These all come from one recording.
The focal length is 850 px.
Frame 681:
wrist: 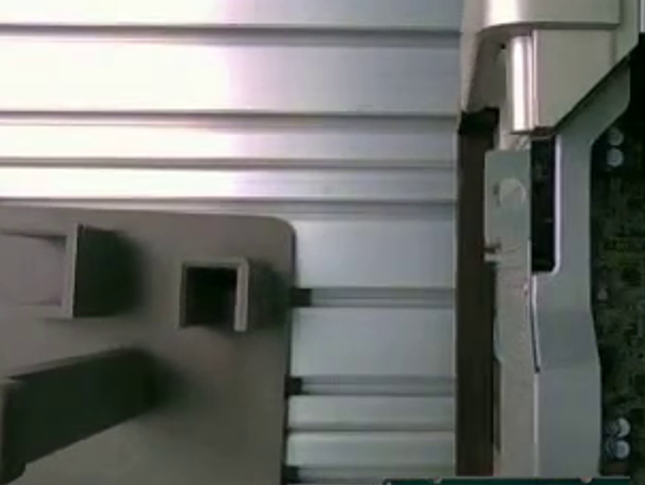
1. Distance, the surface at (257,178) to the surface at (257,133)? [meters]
0.02 m.
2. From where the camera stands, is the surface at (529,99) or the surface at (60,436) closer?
The surface at (529,99).
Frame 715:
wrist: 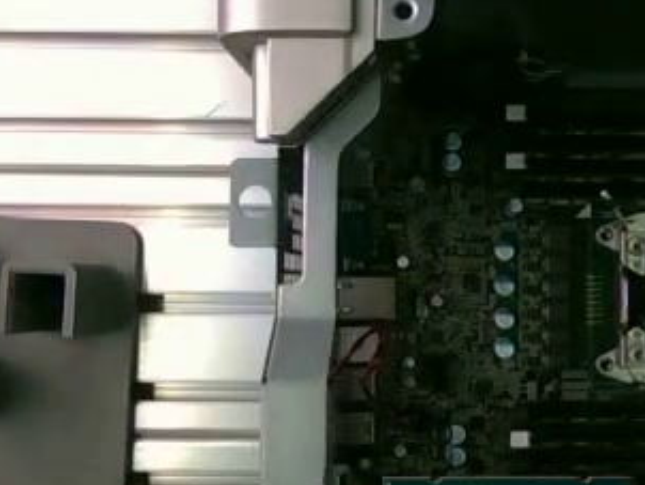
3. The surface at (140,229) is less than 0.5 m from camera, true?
Yes.
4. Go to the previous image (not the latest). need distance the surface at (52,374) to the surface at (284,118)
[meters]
0.16 m.
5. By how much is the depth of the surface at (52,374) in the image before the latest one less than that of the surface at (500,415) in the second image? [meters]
0.05 m.
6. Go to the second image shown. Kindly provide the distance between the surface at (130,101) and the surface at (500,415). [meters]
0.22 m.
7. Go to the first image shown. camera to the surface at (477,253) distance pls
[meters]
0.36 m.
